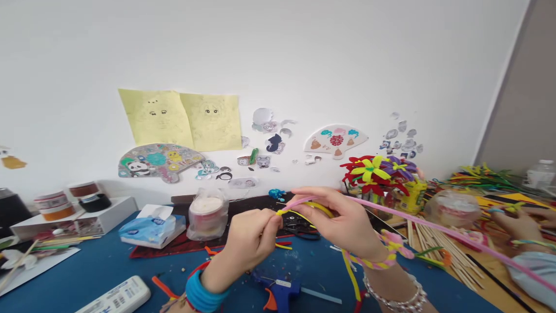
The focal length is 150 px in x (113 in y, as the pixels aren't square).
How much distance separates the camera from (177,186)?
66.5 centimetres

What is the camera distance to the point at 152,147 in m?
0.592

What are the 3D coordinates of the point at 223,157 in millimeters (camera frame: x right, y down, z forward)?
(-242, 6, 669)

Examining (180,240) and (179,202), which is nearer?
(180,240)

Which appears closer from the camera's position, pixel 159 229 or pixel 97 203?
pixel 159 229

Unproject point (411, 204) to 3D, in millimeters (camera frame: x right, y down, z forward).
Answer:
(539, 255, 666)

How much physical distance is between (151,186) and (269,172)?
0.525m

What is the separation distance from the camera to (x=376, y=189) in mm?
540

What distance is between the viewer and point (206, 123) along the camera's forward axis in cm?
60.8

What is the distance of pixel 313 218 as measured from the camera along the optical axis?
19.0 centimetres

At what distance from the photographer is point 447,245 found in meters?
0.486

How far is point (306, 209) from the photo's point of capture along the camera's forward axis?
19.5cm

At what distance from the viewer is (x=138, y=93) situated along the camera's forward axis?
52.2 centimetres

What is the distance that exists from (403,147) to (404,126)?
149 mm

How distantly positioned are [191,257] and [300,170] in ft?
1.844

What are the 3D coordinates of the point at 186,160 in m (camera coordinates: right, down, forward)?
(-0.388, 0.021, 0.630)

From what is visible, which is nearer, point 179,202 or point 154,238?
point 154,238

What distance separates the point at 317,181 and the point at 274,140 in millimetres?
353

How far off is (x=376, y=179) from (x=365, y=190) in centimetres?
7.0

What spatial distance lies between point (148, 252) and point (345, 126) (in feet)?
3.034

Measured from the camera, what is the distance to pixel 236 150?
670 mm
